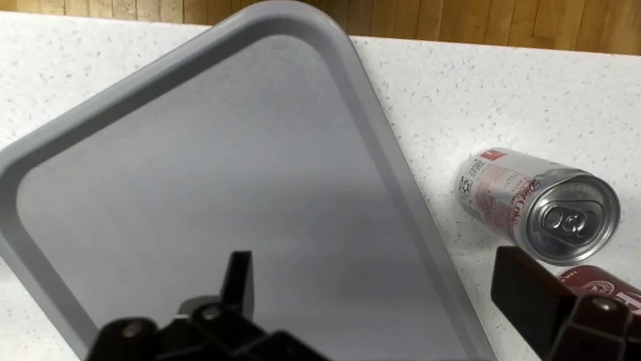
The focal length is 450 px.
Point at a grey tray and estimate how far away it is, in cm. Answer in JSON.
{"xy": [229, 154], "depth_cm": 34.0}
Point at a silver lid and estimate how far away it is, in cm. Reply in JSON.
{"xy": [575, 213], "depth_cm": 24.9}
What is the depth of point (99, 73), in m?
0.324
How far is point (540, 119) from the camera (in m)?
0.339
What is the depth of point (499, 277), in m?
0.157
